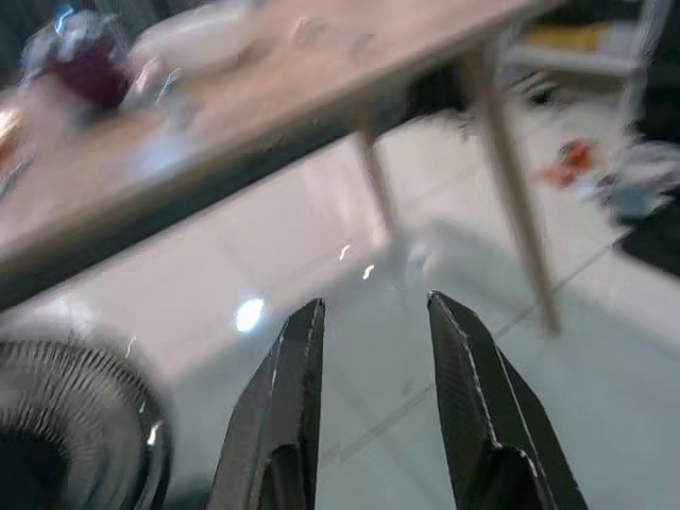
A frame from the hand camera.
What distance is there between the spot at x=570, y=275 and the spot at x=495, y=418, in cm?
Just about 109.8 cm.
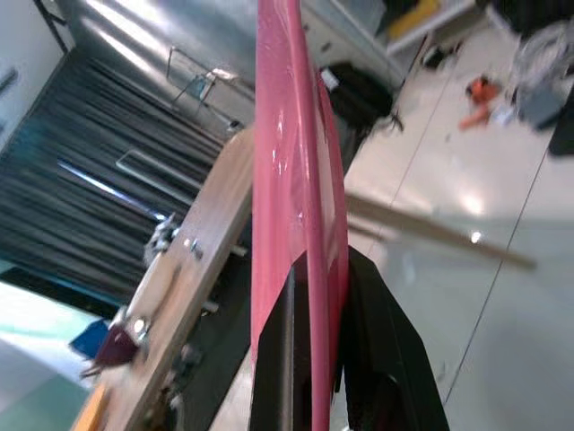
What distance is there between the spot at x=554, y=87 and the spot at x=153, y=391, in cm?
Just about 125.4 cm.
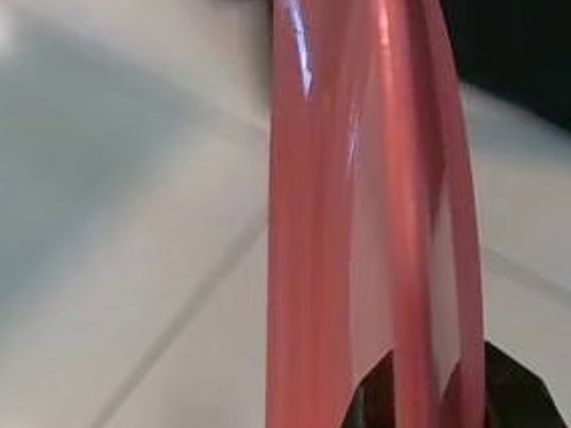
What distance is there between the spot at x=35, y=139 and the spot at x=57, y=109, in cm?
Just about 4.9 cm.
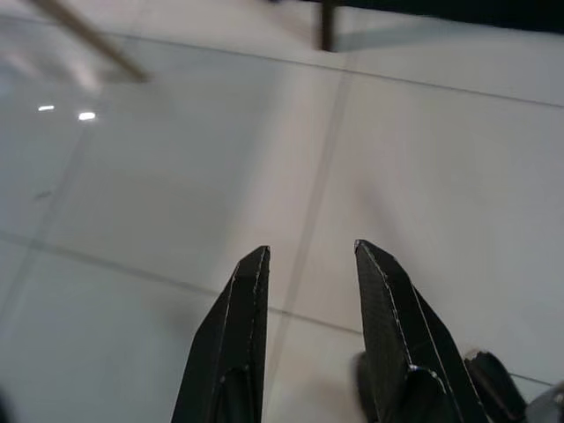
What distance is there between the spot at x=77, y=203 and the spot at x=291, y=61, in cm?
Just about 61.3 cm.
